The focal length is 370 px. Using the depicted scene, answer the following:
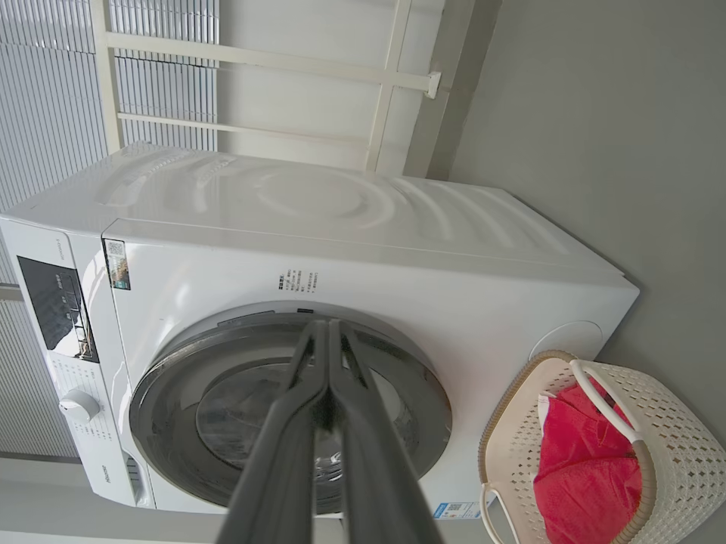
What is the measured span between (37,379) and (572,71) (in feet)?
7.445

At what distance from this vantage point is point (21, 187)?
4.118 feet

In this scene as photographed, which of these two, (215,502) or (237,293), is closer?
(237,293)

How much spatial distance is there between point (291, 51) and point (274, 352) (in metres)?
1.121

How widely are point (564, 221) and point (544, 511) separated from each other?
493 millimetres

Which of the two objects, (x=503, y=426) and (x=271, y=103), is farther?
(x=271, y=103)

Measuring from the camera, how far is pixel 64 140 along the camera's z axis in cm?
122.3

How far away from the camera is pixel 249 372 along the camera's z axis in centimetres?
51.0

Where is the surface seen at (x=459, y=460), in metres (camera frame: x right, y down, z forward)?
(0.173, 0.341, 0.669)

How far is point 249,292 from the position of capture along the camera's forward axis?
1.490 ft

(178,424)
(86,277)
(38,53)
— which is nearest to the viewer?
(86,277)

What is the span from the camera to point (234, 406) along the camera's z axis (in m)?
0.560

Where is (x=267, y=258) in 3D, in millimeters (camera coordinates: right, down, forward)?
(-115, -17, 437)

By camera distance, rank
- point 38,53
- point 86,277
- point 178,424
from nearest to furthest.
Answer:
point 86,277 → point 178,424 → point 38,53

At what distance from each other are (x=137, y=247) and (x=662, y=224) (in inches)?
26.91

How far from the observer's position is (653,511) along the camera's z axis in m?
0.359

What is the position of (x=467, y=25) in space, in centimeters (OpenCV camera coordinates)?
(28.1, -67.3, 110.1)

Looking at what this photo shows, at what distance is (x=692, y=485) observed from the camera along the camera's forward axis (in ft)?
1.245

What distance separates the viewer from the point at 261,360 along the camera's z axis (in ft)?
1.597

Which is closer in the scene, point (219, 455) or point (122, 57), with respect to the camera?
point (219, 455)

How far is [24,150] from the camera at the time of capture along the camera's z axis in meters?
1.205

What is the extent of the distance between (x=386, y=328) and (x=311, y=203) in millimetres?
251

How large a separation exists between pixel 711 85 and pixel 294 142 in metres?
1.112
